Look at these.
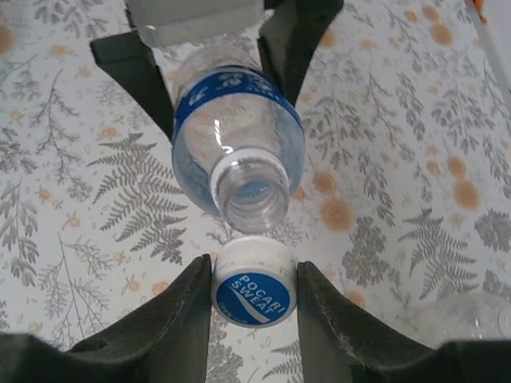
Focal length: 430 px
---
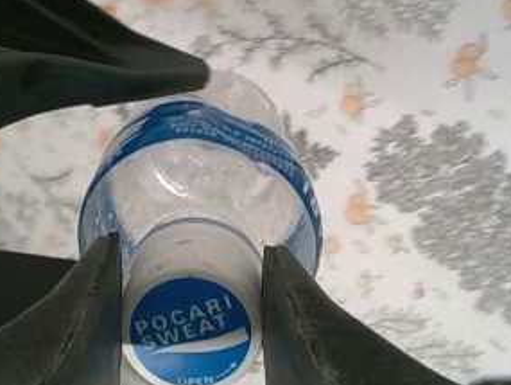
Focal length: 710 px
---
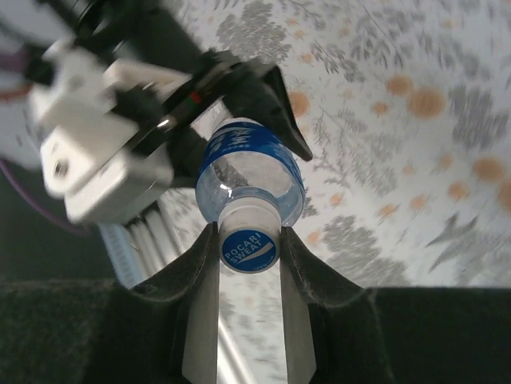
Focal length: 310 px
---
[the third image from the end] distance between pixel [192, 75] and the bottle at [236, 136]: 7.1 cm.
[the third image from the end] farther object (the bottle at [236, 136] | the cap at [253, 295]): The bottle.
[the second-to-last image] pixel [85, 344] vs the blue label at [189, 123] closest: Pixel [85, 344].
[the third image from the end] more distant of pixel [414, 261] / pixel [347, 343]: Pixel [414, 261].
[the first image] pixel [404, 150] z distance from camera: 56.8 cm.
